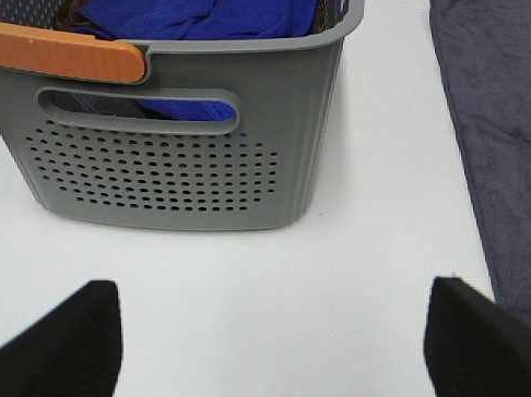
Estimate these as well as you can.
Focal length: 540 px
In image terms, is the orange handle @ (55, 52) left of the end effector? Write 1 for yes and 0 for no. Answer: 1
